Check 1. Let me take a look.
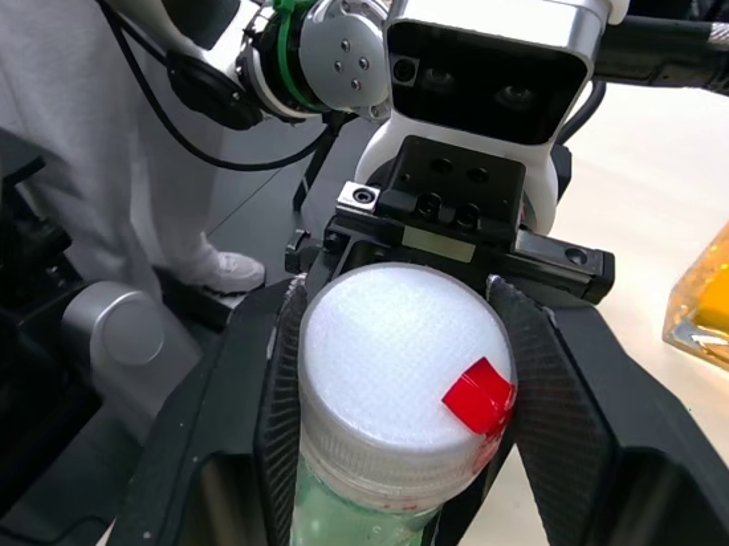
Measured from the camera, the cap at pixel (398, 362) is 83 millimeters away.
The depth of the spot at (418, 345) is 84 millimeters.
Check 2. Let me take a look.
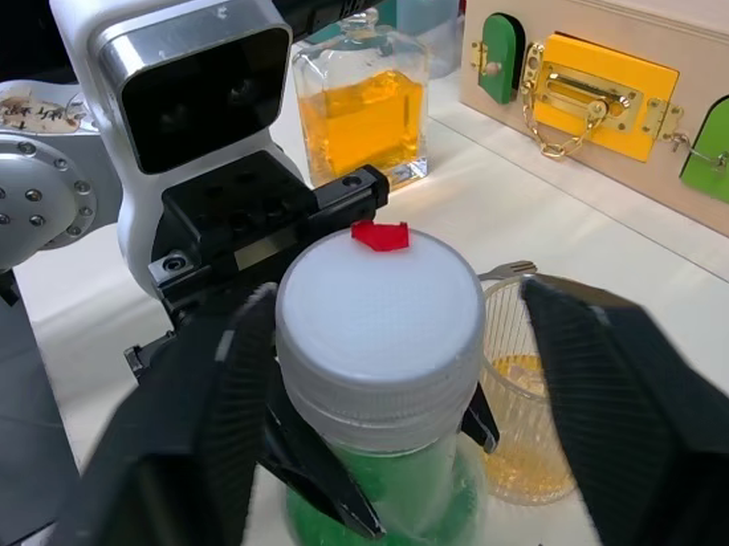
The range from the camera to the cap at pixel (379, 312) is 97 millimeters.
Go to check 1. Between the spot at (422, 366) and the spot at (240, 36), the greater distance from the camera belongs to the spot at (240, 36).
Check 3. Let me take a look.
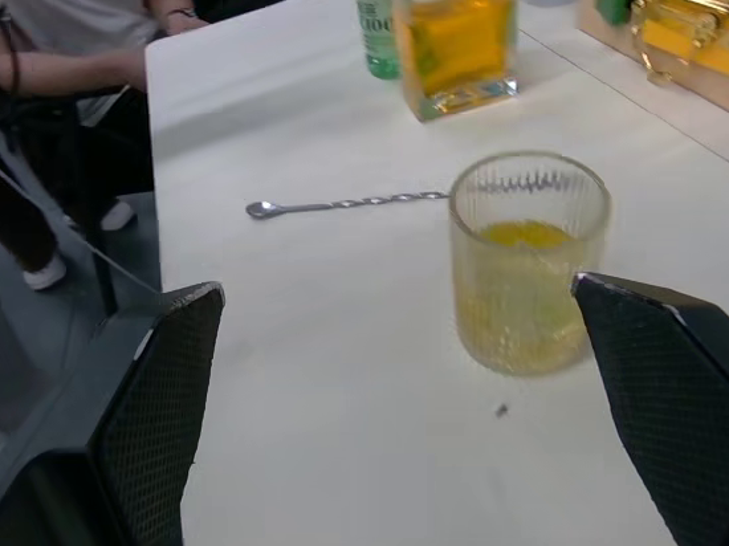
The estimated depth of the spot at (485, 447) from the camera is 251 millimeters.
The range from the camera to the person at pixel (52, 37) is 950 millimeters.
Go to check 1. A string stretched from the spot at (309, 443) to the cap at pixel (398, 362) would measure 23 millimeters.
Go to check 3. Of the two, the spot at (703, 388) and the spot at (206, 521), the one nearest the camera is the spot at (703, 388).
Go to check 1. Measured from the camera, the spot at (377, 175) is 155 millimeters away.
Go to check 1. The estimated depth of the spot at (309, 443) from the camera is 90 millimeters.
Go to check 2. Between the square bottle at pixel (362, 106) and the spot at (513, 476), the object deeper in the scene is the square bottle at pixel (362, 106).
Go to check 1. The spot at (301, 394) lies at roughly 83 millimeters from the camera.
